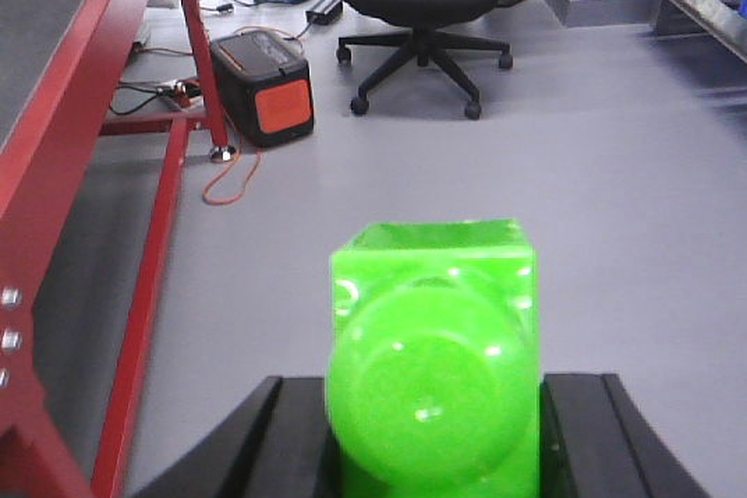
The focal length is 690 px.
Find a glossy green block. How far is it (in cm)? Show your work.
Location: (432, 384)
Edge pixels: (328, 405), (537, 405)
Apparent size = 537 − 328 = 209 px
Real size ≈ 2.9 cm
Depth = focal length × real size / apparent size = 690 × 2.9 / 209 = 9.6 cm
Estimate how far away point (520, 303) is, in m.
0.10
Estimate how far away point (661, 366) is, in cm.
149.5
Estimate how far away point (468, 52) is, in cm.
264.7
